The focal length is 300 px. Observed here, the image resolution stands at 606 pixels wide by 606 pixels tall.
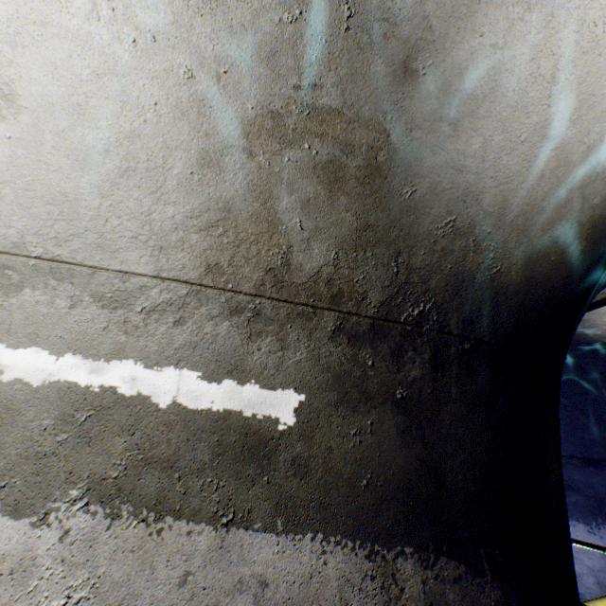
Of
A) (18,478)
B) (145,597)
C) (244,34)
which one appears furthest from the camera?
(244,34)

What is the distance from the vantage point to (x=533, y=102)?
4.66ft

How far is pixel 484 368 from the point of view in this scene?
1479 millimetres

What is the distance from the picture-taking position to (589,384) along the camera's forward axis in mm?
5199

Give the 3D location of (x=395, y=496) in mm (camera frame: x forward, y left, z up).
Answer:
(1228, -374, -784)

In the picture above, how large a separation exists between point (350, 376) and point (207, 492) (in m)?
0.73

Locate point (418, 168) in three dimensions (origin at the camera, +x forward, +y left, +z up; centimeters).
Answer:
(147, -56, 65)

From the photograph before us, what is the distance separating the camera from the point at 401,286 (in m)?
1.48

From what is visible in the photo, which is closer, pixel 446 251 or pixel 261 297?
pixel 261 297

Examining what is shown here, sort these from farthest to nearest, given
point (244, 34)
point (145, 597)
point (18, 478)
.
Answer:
point (244, 34) > point (18, 478) > point (145, 597)

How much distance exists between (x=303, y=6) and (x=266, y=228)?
94 centimetres

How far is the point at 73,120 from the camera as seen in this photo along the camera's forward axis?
1425 mm

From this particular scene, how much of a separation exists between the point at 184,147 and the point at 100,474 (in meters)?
1.42

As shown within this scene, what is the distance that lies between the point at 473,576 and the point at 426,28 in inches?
89.0

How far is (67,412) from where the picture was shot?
1.21 meters

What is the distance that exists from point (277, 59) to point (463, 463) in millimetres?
1971

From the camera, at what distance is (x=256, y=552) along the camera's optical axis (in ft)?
3.63

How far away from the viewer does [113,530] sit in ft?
3.55

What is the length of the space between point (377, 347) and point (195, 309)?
856mm

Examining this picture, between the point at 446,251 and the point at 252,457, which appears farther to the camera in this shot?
the point at 446,251

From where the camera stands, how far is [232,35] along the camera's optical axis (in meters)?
1.33

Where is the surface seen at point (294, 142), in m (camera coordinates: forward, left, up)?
(1.43, 0.04, 0.76)

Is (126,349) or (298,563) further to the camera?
(126,349)
